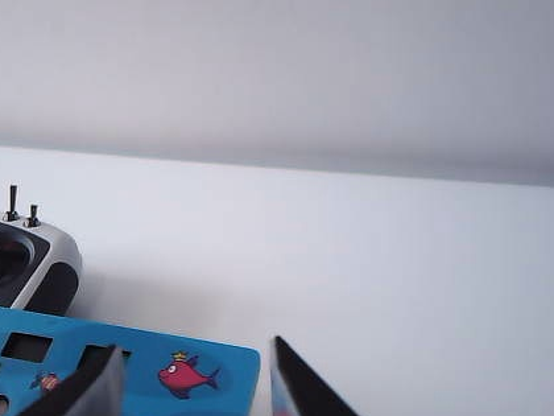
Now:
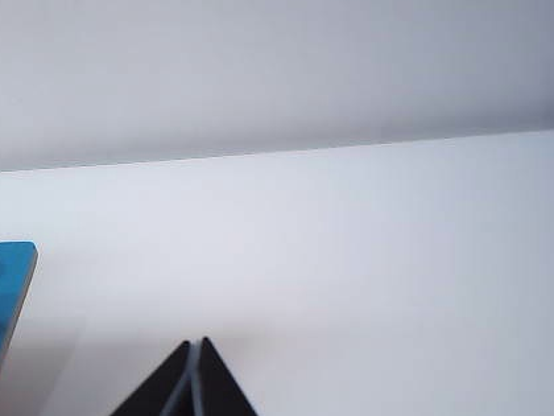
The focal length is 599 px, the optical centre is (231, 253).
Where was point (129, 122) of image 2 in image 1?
[325, 129]
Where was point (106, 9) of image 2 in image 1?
[324, 15]
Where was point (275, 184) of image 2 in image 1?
[484, 238]
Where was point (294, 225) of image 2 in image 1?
[509, 310]
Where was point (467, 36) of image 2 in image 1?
out of view
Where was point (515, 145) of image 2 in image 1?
out of view
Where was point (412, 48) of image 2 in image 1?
out of view
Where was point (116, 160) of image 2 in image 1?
[304, 163]
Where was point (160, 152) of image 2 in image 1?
[351, 162]
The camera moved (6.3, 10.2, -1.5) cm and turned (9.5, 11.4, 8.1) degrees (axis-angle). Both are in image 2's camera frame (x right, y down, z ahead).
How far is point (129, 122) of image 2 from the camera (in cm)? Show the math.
In image 1: (325, 129)
Lens distortion: small
Corrected for the turn = (325, 129) rotated by (-9.5, -11.4, -8.1) degrees = (194, 227)
Shift in y = 227 - 122 = 105 px
Pixels from centre = 227 - 253 = -26 px
Depth = (focal length × move down - pixels from centre × move ahead) / shift = (599 × 10.2 - (-26) × (-1.5)) / 105 = (6109.8 - 39) / 105 = 6070.8 / 105 = 57.8 cm
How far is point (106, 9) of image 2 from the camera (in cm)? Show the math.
In image 1: (324, 15)
Lens distortion: small
Corrected for the turn = (324, 15) rotated by (-9.5, -11.4, -8.1) degrees = (177, 123)
Shift in y = 123 - 9 = 114 px
Pixels from centre = 123 - 253 = -130 px
Depth = (focal length × move down - pixels from centre × move ahead) / shift = (599 × 10.2 - (-130) × (-1.5)) / 114 = (6109.8 - 195) / 114 = 5914.8 / 114 = 51.9 cm
